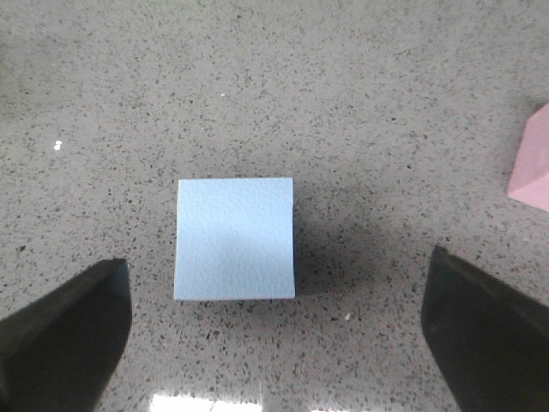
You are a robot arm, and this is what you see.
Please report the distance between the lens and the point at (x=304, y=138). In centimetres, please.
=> Roughly 29.2 centimetres.
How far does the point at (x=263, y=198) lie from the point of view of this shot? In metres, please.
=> Estimated at 0.216 metres.
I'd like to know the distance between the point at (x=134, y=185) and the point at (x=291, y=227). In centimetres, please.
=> I get 12.8 centimetres.
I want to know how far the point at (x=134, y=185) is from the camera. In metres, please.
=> Depth: 0.285 metres.
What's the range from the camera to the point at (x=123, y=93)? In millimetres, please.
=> Its depth is about 305 millimetres.
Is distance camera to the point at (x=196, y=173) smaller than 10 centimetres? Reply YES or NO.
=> NO.
